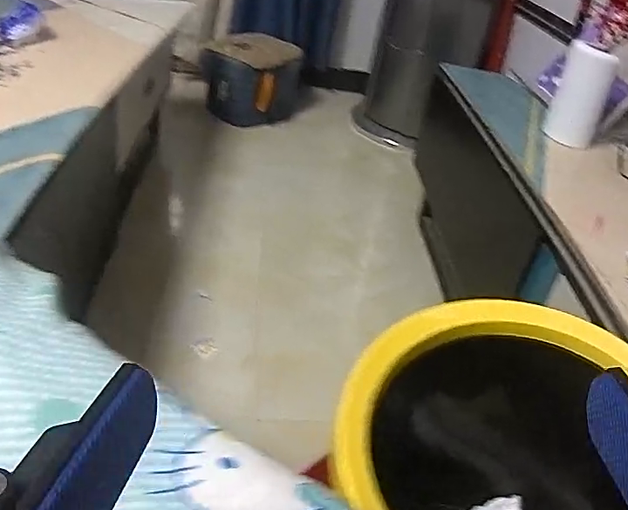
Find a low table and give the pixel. (64, 89)
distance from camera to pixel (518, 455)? Around 44.3 cm
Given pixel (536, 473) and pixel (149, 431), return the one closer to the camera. Pixel (149, 431)
